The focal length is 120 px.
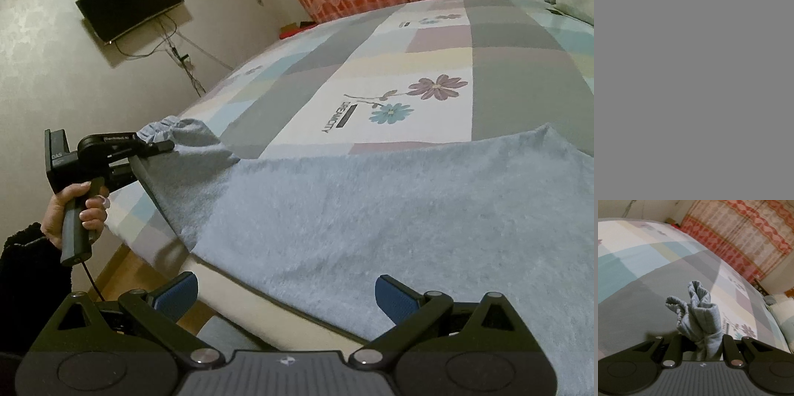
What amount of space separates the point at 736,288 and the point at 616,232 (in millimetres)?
898

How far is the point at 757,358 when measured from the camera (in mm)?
58

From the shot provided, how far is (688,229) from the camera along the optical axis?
2.198 metres

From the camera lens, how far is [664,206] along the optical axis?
157.8cm

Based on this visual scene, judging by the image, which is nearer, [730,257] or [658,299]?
[658,299]

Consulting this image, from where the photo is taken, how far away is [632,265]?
1.159ft

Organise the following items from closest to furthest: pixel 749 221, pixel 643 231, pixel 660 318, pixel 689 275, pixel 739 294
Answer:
pixel 660 318 < pixel 689 275 < pixel 643 231 < pixel 739 294 < pixel 749 221

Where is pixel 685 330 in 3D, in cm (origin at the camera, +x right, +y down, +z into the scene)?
(-0.9, 2.7, 9.6)

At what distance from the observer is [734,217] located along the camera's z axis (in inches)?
73.52

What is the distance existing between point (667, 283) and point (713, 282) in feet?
1.110

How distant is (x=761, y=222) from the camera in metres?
1.755

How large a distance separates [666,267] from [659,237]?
389 mm

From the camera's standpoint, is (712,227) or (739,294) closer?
(739,294)

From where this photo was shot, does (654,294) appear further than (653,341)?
Yes

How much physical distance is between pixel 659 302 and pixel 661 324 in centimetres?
7.2

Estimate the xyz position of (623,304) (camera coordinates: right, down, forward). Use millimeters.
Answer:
(-177, 13, 240)

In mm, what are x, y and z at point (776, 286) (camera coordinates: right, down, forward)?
(1830, -293, 2170)

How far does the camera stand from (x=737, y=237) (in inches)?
80.98

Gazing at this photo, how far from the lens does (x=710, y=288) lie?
0.574m

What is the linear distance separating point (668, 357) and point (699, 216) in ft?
8.624

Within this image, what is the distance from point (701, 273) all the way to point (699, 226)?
2021 mm

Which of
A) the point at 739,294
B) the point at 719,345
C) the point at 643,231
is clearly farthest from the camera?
the point at 739,294

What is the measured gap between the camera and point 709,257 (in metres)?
1.068
